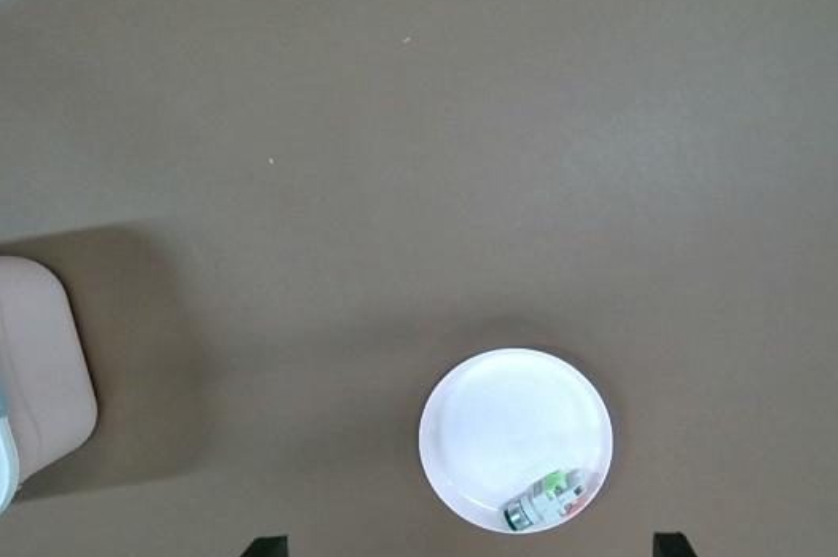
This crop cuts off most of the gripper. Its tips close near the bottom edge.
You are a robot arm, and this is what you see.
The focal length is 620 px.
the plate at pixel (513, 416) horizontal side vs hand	right
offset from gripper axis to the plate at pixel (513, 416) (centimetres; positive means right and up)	[1.7, -8.1]
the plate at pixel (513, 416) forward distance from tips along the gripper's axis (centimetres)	42.7
